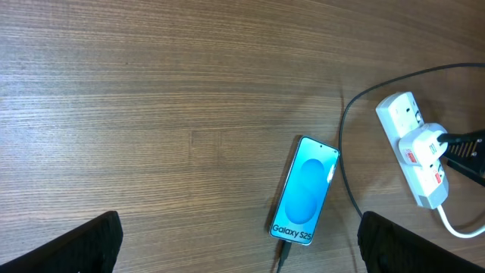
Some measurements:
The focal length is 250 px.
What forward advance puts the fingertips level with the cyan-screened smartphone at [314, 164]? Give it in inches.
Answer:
Looks like 9.0 in.
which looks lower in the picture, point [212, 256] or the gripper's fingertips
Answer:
In the picture, point [212, 256] appears lower than the gripper's fingertips.
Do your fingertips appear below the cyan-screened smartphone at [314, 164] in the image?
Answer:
Yes.
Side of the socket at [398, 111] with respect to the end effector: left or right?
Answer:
right
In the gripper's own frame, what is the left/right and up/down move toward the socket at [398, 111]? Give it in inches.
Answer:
It's 9.4 in right and 2.2 in down.
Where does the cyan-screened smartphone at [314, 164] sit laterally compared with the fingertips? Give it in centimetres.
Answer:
It comes to 10.2 cm right.
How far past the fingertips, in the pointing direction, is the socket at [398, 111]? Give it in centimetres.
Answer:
I'd say 28.5 cm.
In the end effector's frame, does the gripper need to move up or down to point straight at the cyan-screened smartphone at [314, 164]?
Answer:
Go down.
